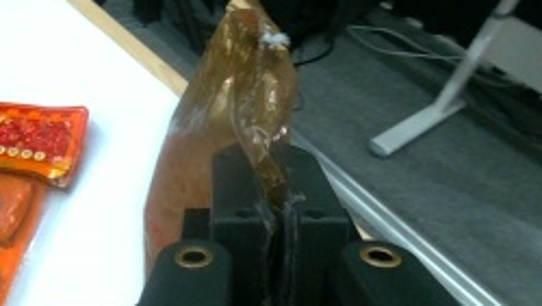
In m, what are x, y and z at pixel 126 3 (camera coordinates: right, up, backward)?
(-0.552, 0.572, -1.755)

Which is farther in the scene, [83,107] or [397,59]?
[397,59]

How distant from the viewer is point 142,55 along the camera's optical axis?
1.837 ft

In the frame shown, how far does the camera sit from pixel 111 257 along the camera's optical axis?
1.151 feet

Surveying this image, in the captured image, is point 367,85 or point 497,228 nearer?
point 497,228

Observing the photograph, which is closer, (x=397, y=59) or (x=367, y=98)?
(x=367, y=98)

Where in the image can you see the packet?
(235, 105)

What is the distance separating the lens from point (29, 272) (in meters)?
0.324

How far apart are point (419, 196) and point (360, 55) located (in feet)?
2.283

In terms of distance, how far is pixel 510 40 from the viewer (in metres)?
1.487

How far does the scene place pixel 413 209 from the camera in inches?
54.95

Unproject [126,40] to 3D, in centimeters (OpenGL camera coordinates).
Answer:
(-18.1, 14.1, -57.5)

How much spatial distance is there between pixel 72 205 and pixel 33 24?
0.279 meters

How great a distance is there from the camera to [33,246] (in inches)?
13.32

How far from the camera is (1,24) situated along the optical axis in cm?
51.7

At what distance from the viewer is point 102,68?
50.6 centimetres

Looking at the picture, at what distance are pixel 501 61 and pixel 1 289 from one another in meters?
1.557

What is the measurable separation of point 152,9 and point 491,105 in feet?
4.252
